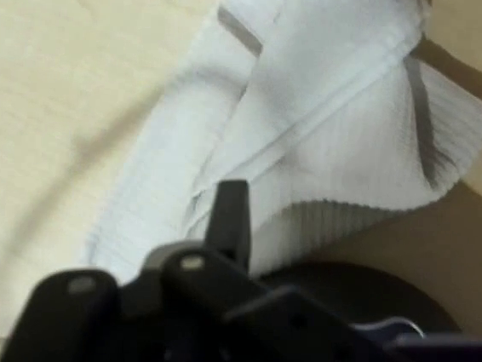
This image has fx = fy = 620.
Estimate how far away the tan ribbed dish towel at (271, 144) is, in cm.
38.5
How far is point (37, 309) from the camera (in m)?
0.10
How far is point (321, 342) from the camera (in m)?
0.09
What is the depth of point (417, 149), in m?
0.38
